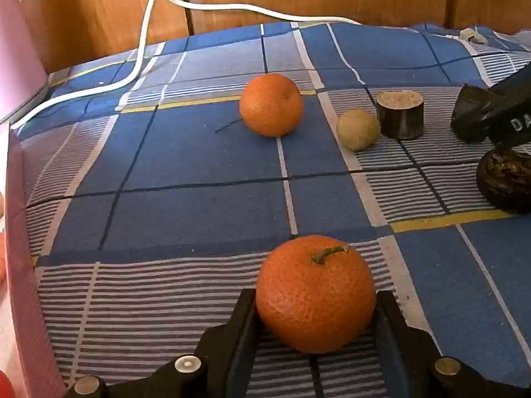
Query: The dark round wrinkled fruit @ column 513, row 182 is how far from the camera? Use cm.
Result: 15 cm
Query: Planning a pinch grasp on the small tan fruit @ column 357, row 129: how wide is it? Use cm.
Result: 3 cm
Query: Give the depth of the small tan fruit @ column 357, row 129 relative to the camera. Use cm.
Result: 20 cm
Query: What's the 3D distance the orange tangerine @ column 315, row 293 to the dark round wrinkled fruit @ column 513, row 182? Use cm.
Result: 12 cm
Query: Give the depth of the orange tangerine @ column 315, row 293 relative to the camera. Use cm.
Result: 9 cm
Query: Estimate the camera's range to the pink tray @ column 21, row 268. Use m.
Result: 0.12 m
